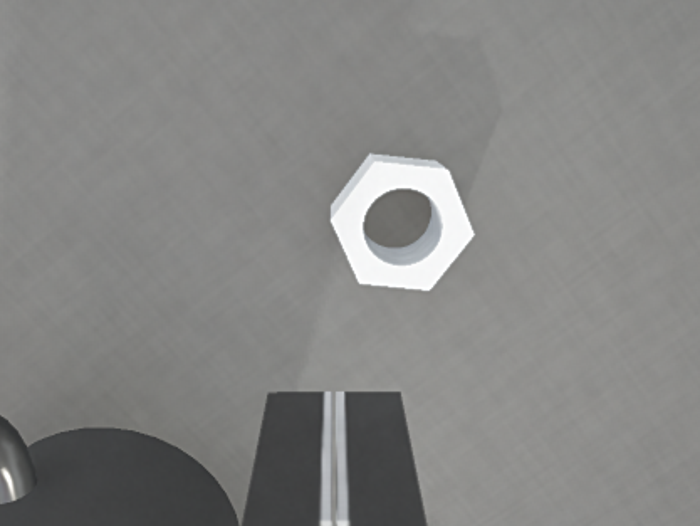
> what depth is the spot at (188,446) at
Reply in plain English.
The distance from the camera to the spot at (188,446) comes out to 188 millimetres.
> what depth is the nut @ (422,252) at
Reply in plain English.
The distance from the camera to the nut @ (422,252) comes out to 160 millimetres.
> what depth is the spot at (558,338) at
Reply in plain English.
The distance from the camera to the spot at (558,338) comes out to 182 millimetres.
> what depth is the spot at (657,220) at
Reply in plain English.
The distance from the camera to the spot at (657,220) comes out to 172 millimetres.
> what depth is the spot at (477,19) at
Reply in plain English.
The distance from the camera to the spot at (477,19) comes out to 153 millimetres.
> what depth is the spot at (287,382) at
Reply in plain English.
The distance from the camera to the spot at (287,382) comes out to 183 millimetres.
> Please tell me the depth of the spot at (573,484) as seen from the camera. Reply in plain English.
The image puts the spot at (573,484) at a depth of 197 millimetres.
